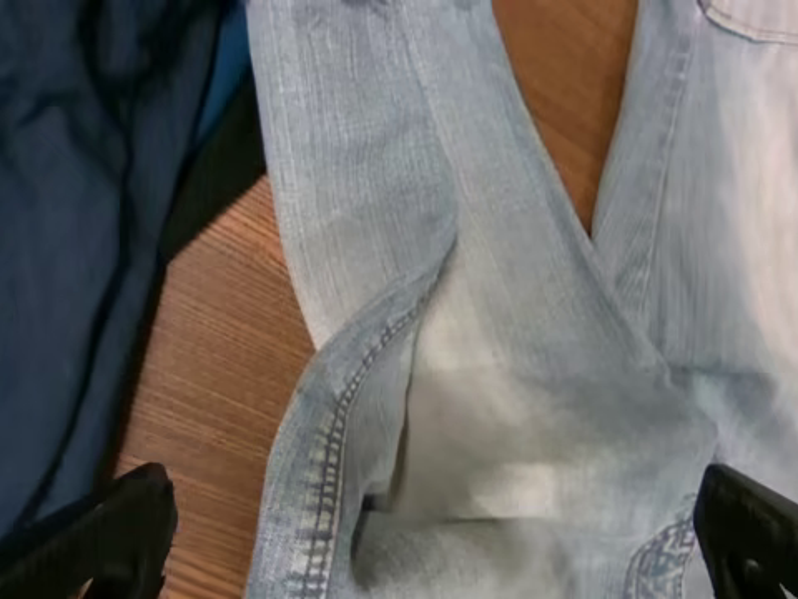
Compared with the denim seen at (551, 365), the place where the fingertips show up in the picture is lower.
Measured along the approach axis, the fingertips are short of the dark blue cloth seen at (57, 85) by 4.6 in.
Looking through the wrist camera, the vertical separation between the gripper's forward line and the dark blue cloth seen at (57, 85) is 2.3 in up.
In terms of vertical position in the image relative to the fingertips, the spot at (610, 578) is further down.
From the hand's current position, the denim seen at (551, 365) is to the right.
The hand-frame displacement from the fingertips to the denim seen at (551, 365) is 1.9 in right, 2.2 in down and 5.0 in forward.
